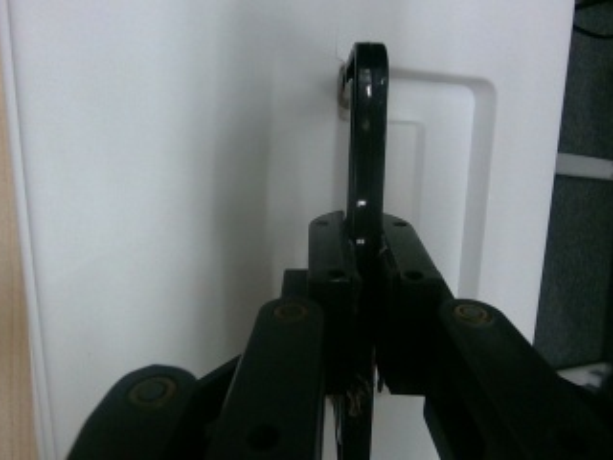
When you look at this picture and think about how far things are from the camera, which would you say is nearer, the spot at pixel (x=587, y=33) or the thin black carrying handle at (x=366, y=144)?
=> The thin black carrying handle at (x=366, y=144)
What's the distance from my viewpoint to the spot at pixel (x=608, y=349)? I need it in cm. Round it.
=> 155 centimetres
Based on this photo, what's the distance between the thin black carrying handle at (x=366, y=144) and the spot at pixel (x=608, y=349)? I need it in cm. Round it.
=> 191 centimetres
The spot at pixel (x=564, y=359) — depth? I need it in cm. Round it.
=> 145 centimetres
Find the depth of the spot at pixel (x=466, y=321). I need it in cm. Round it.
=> 7 centimetres
